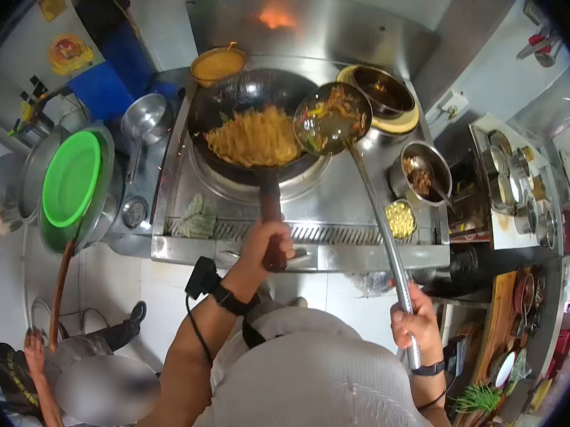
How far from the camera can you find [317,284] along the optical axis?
4.041 feet

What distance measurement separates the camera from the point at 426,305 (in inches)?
9.53

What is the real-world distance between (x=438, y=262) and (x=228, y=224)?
633 mm

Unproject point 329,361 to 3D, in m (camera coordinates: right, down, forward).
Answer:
(0.052, 0.168, 0.203)

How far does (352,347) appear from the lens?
232mm

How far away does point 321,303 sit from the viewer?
1205 mm

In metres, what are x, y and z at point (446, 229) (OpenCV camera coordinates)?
(0.521, 0.048, 0.566)

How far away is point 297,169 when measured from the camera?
1.830 ft

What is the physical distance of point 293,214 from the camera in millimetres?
569

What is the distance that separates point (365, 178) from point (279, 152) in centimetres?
22.5

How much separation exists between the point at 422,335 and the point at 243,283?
0.278 metres

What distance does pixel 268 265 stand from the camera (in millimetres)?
330

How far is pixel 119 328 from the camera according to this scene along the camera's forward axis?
931 mm

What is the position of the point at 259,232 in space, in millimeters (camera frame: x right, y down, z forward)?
(-40, 30, 334)

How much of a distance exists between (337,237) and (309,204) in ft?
0.386

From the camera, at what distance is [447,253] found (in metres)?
0.547
